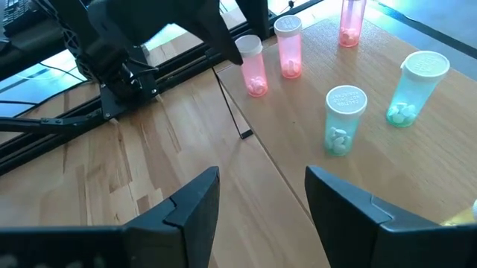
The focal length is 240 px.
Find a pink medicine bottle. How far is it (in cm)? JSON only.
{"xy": [287, 25], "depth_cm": 22.7}
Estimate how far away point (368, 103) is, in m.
0.23
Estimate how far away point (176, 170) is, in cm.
41.3
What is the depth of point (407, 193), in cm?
18.2
